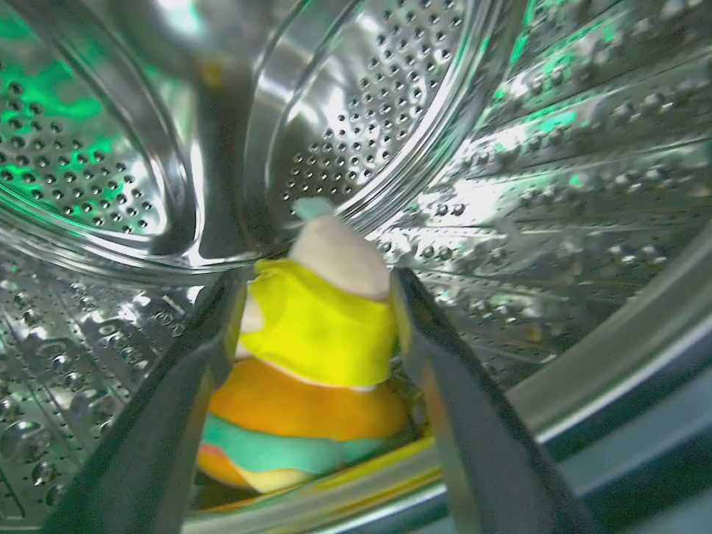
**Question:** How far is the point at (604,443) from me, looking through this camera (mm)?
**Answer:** 108 millimeters

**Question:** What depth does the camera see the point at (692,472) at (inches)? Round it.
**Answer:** 4 inches

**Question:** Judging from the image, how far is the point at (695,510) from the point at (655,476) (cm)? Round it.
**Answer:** 1 centimeter

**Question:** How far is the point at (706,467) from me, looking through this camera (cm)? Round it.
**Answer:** 10 centimeters

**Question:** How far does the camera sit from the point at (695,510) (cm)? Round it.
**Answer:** 10 centimeters

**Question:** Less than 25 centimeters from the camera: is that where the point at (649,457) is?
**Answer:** yes

